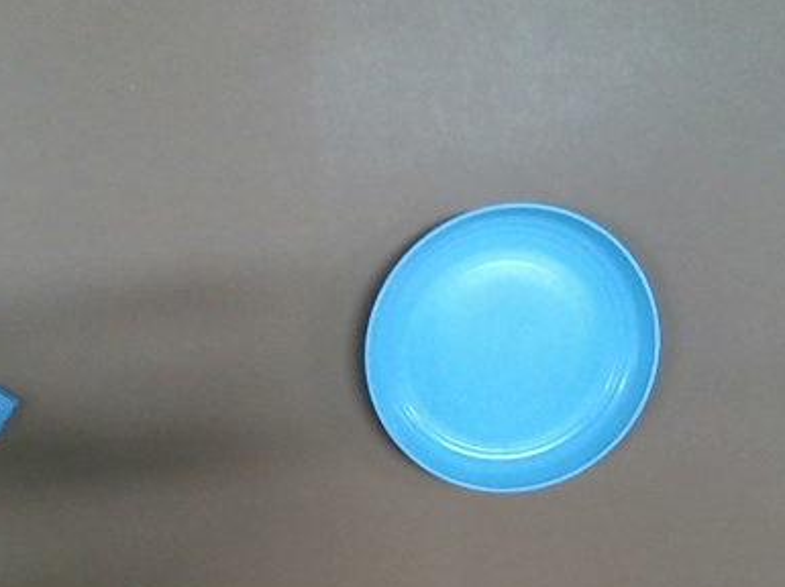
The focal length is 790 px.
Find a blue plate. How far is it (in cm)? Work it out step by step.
Position in the image: (512, 343)
Edge pixels: (365, 347), (659, 347)
Size in the image = 659 - 365 = 294 px
Actual size ≈ 19.6 cm
Distance from the camera = focal length · actual size / size in the image = 790 · 19.6 / 294 = 52.7 cm
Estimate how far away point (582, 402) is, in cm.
55.3
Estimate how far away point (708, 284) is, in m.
0.540
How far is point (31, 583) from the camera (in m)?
0.585
